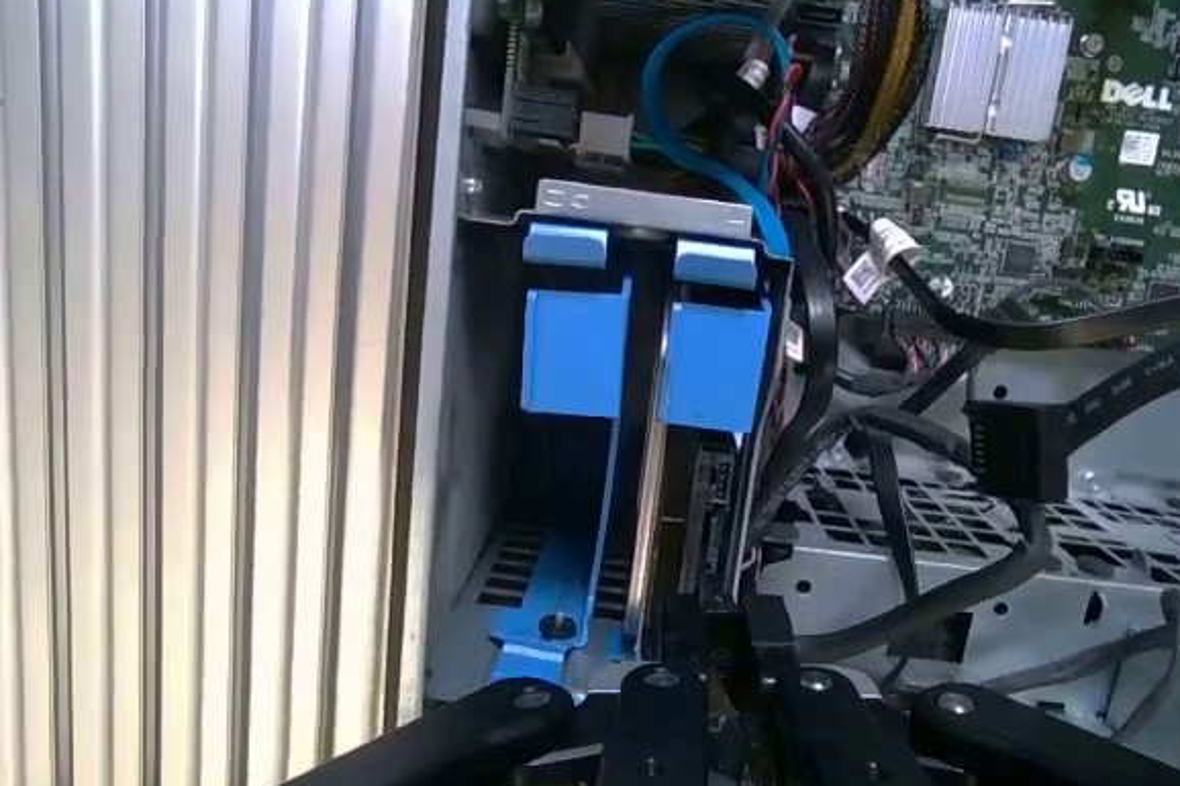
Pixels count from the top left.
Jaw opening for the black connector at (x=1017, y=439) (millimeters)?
Just about 14 mm.
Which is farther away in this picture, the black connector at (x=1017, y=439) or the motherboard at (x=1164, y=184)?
That would be the motherboard.
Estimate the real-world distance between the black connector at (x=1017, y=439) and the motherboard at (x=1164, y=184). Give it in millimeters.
About 237 mm, straight-line.
